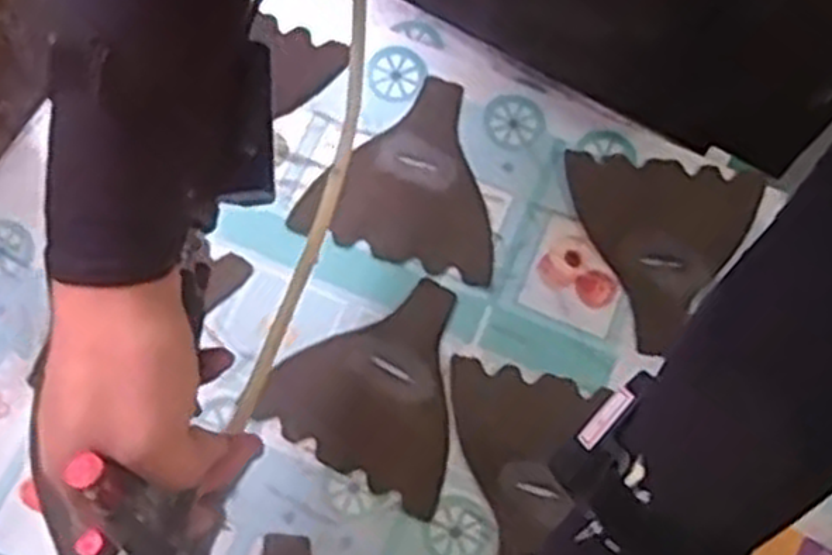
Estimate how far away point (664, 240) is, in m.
0.619
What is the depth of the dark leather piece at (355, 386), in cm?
59.0
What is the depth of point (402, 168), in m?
0.624
